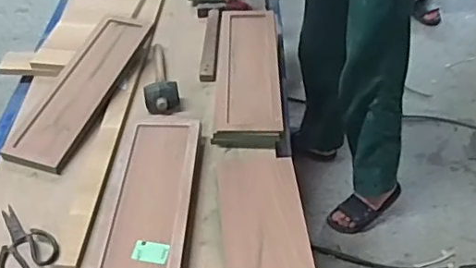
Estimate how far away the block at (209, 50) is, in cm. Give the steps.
Opposite edges: (213, 9), (206, 82)
Real size ~ 19.4 cm
Apparent size = sqrt((213 - 206)**2 + (82 - 9)**2) = 73 px
Focal length ~ 540 px
Distance from the camera = focal length * real size / apparent size = 540 * 19.4 / 73 = 143.5 cm
